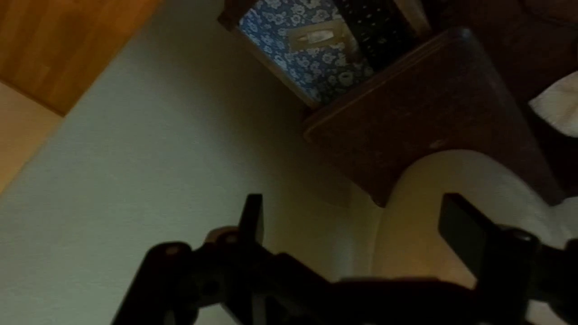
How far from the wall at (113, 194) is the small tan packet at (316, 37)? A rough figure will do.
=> 33 centimetres.
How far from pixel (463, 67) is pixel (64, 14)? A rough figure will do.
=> 173 centimetres.
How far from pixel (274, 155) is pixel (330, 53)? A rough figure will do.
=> 24 centimetres.
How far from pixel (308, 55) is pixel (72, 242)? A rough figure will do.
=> 37 centimetres.
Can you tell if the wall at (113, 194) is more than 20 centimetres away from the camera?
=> Yes.
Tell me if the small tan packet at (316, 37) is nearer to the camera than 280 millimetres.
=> No.
